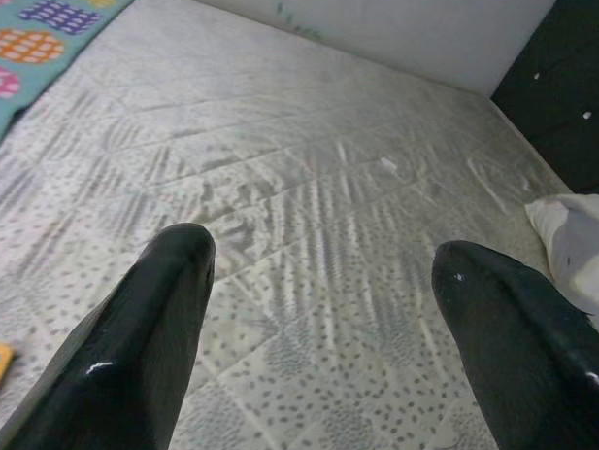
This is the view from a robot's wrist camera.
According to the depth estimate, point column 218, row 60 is 36.9 inches from the camera.
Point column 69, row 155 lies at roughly 22.0 inches from the camera.
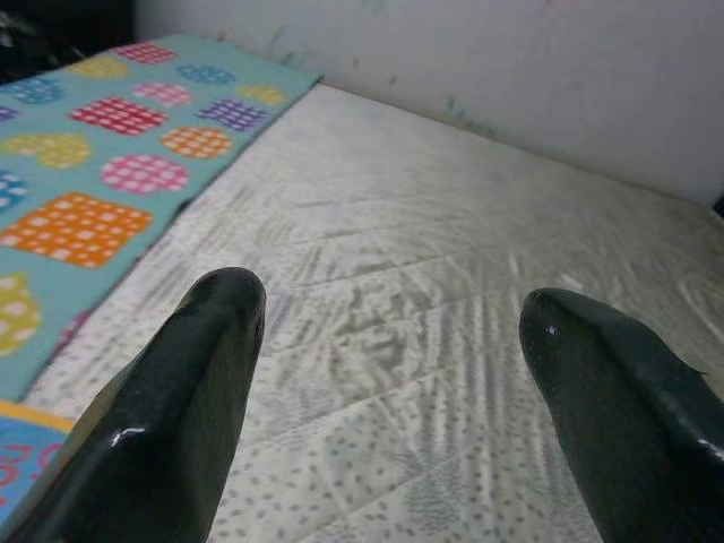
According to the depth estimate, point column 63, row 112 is 31.6 inches from the camera.
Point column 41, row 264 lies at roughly 20.9 inches from the camera.
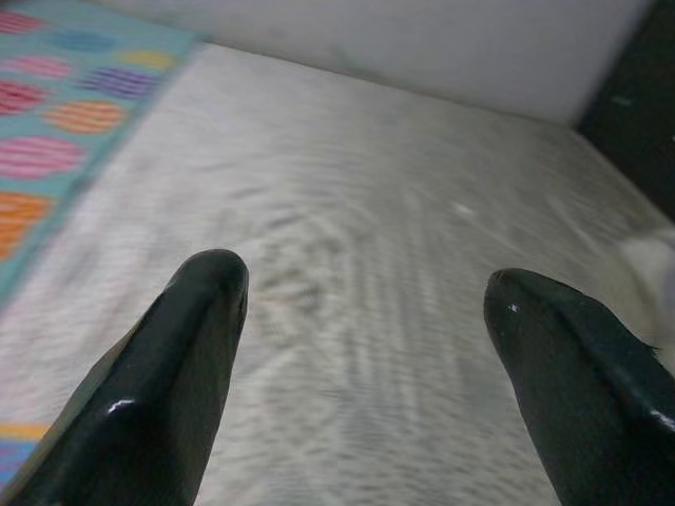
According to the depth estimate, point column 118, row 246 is 22.0 inches from the camera.
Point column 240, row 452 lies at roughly 15.8 inches from the camera.
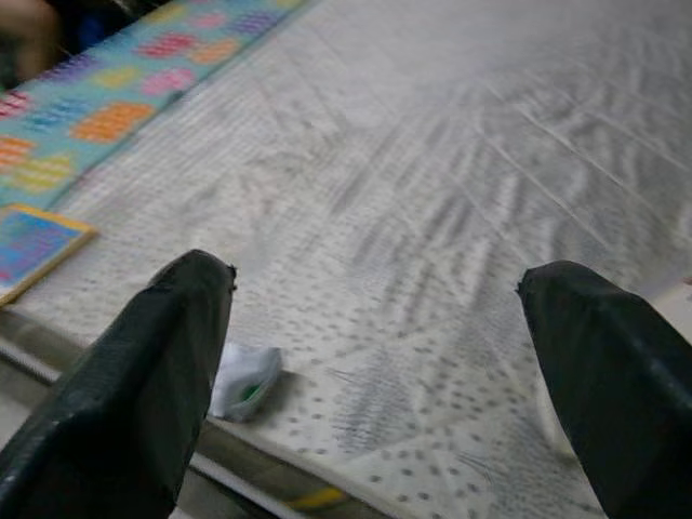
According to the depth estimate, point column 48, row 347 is 21.3 inches from the camera.
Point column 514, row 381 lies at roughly 16.2 inches from the camera.
